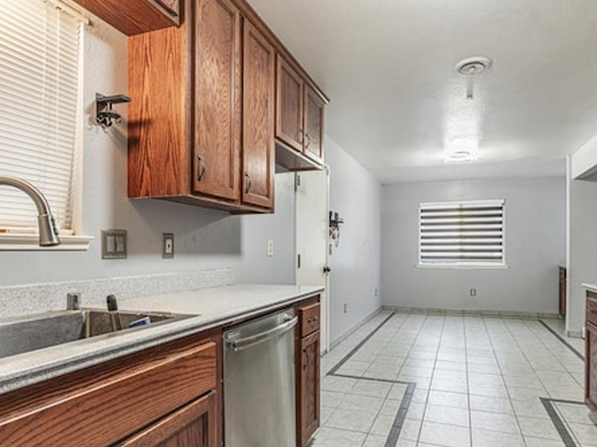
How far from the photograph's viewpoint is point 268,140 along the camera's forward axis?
219 cm

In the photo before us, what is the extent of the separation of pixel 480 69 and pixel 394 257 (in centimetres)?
464

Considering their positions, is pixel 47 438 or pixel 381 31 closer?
pixel 47 438

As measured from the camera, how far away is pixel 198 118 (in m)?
1.66

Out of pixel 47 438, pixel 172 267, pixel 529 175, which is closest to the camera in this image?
pixel 47 438

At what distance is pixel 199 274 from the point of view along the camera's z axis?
217 cm

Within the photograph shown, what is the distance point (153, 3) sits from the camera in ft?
4.85

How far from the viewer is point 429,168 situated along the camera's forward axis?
5.58 metres

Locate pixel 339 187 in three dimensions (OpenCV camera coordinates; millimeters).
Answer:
(490, -415, 4573)

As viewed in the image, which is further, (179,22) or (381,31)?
(381,31)

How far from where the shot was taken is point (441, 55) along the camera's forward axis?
2354 millimetres

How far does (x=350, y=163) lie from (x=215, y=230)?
3000 mm

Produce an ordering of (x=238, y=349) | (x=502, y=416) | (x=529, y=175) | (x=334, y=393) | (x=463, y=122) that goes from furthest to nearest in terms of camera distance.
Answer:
(x=529, y=175) > (x=463, y=122) > (x=334, y=393) > (x=502, y=416) > (x=238, y=349)

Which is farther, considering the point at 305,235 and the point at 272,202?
the point at 305,235

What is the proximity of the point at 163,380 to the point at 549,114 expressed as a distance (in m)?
3.63

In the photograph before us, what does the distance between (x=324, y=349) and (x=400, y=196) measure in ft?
12.1

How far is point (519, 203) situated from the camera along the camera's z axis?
6.09 m

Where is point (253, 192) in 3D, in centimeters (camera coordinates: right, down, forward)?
(-23, -16, 209)

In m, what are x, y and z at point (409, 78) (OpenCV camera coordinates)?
(0.76, -0.99, 2.68)

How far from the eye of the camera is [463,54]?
232cm

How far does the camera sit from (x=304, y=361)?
1993 mm

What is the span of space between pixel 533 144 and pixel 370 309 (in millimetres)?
3196

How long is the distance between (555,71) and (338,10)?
5.20 feet
